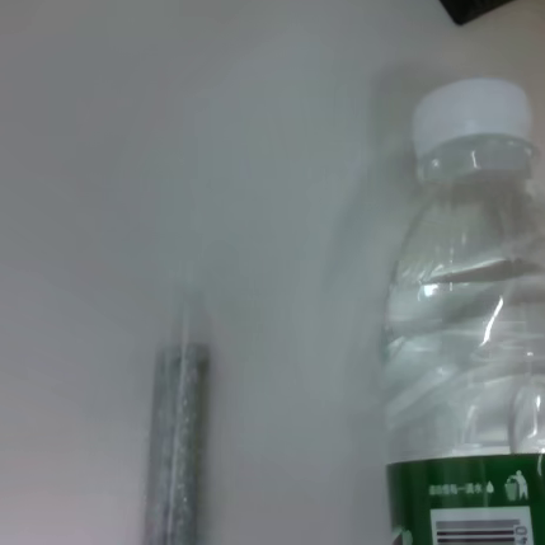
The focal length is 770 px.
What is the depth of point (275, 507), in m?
0.20
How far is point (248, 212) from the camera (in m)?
0.22
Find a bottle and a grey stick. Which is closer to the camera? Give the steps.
Bottle: at (498, 330), depth ≈ 18.0 cm
Grey stick: at (178, 444), depth ≈ 20.0 cm
Comparison: 18.0 < 20.0
Closer: bottle
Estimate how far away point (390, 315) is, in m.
0.20
